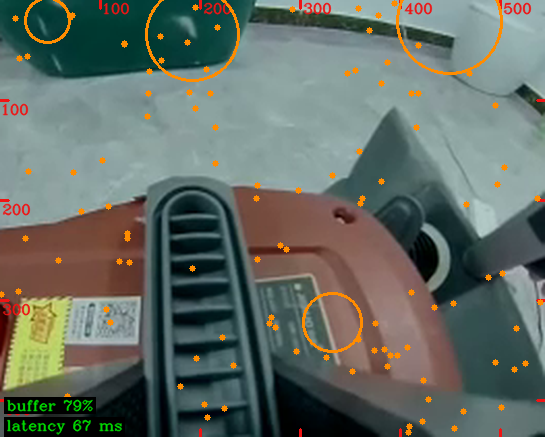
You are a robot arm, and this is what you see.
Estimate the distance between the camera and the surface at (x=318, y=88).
118.7 centimeters

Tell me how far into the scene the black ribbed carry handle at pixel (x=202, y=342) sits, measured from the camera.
8.6 centimeters

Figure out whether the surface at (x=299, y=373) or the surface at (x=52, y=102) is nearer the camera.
the surface at (x=299, y=373)

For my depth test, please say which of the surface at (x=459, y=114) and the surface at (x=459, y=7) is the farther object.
the surface at (x=459, y=7)

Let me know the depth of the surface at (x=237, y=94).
103.7 centimeters

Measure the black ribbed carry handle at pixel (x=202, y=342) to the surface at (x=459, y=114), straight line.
162.7 centimeters

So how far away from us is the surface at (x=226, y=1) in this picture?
93.3 centimeters

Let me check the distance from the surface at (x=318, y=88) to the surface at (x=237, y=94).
34.5 centimeters

